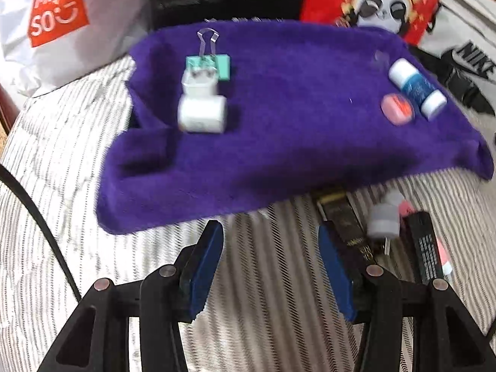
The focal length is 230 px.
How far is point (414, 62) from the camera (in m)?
0.249
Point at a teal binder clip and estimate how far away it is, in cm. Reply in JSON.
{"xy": [203, 62], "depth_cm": 20.0}
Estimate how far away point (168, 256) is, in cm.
12.6
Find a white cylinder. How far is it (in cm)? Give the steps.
Location: (199, 115)
Endpoints: (202, 97), (202, 132)
Size in the image = 132 - 97 = 35 px
Actual size ≈ 2.5 cm
Depth = focal length · actual size / size in the image = 230 · 2.5 / 35 = 16.4 cm
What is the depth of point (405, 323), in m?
0.112
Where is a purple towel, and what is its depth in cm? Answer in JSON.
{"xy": [304, 91], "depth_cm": 21.6}
